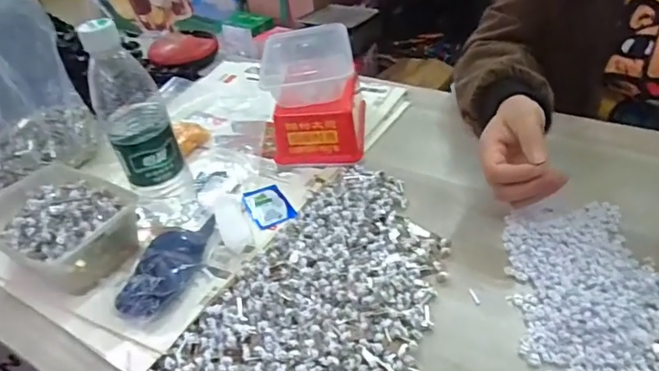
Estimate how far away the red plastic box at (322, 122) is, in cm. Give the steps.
Edges: (273, 119), (365, 119)
Real span ≈ 12.1 cm
Apparent span = 365 - 273 = 92 px
Focal length ≈ 490 px
Distance from the camera = focal length * real span / apparent span = 490 * 12.1 / 92 = 64.4 cm
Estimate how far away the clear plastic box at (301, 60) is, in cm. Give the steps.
Edges: (260, 66), (354, 66)
Real span ≈ 12.5 cm
Apparent span = 354 - 260 = 94 px
Distance from the camera = focal length * real span / apparent span = 490 * 12.5 / 94 = 65.2 cm
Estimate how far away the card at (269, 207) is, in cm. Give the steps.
Edges: (249, 215), (286, 197)
Real span ≈ 4.7 cm
Apparent span = sqrt((286 - 249)^2 + (215 - 197)^2) = 41 px
Distance from the camera = focal length * real span / apparent span = 490 * 4.7 / 41 = 56.2 cm
